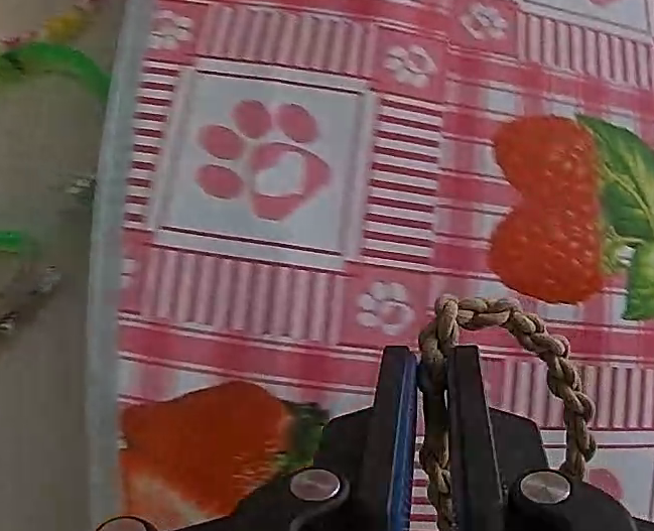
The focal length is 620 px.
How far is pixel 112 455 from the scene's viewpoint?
0.187m

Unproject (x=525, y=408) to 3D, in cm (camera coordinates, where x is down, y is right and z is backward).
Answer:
(5.3, 7.0, -21.1)

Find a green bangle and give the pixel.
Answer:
(23, 140)

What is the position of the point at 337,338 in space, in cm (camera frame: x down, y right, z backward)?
(2.5, 0.3, -21.2)

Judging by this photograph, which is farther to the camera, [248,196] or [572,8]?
[572,8]

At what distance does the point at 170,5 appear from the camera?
0.762 feet

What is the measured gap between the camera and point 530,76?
9.32 inches

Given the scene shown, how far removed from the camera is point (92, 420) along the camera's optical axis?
168 millimetres

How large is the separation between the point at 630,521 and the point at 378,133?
179 mm

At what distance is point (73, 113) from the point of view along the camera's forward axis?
214mm

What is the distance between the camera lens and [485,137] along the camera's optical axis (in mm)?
230

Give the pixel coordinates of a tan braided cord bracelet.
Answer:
(532, 357)

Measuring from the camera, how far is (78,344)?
200mm

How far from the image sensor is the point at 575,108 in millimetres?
235

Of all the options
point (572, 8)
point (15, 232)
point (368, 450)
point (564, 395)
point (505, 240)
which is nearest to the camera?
point (368, 450)

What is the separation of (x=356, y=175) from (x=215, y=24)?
85 millimetres

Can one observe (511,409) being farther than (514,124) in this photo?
No

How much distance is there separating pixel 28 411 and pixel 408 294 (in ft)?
0.462

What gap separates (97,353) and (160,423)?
0.134 ft
